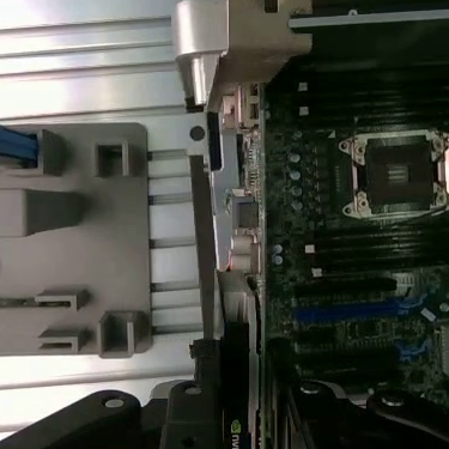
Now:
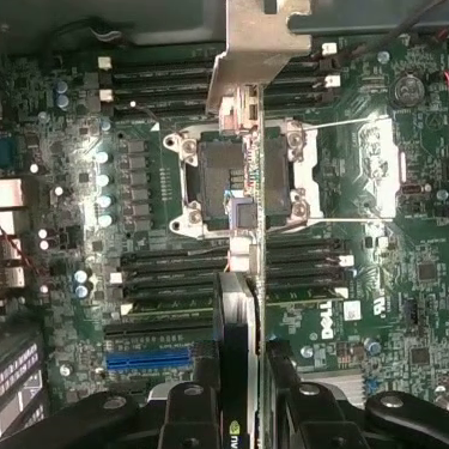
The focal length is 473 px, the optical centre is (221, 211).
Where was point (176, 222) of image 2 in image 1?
[348, 207]
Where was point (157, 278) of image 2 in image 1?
[332, 250]
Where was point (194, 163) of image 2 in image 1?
[362, 162]
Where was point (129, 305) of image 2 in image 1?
[320, 269]
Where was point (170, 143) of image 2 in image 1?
[343, 147]
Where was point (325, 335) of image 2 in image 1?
out of view
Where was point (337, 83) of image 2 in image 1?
out of view
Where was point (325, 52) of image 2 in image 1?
out of view
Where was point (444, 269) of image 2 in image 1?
out of view
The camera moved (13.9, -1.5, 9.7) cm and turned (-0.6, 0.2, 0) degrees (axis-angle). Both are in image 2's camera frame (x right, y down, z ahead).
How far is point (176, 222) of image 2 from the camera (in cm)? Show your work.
Match in image 1: (348, 207)
Lens distortion: small
Without the rotation = (348, 207) rotated by (0.6, -0.2, 0) degrees = (346, 202)
Parallax in x = 346 - 176 = 170 px
Pixels from centre = 346 - 221 = 125 px
Depth = (focal length * move right - pixels from centre * move ahead) / parallax = (473 * 13.9 - 125 * 9.7) / 170 = (6574.7 - 1212.5) / 170 = 5362.2 / 170 = 31.5 cm
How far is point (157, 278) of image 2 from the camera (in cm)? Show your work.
Match in image 1: (332, 250)
Lens distortion: small
Without the rotation = (332, 250) rotated by (0.6, -0.2, 0) degrees = (330, 245)
Parallax in x = 330 - 157 = 173 px
Pixels from centre = 330 - 221 = 109 px
Depth = (focal length * move right - pixels from centre * move ahead) / parallax = (473 * 13.9 - 109 * 9.7) / 173 = (6574.7 - 1057.3) / 173 = 5517.4 / 173 = 31.9 cm
